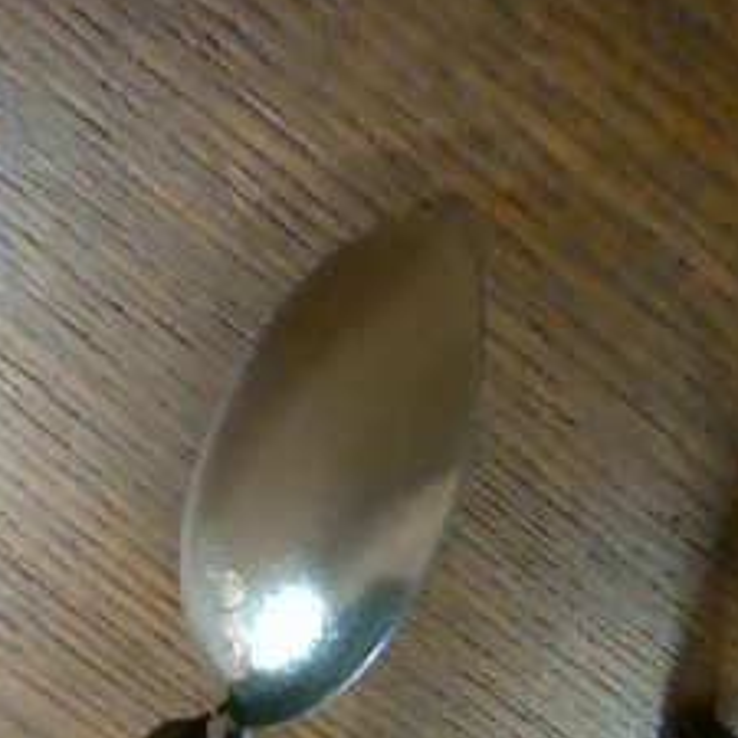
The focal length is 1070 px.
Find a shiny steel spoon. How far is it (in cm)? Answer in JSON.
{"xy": [329, 470], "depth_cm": 8.6}
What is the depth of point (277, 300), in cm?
8.7
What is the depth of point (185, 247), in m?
0.09
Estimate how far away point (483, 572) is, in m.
0.09
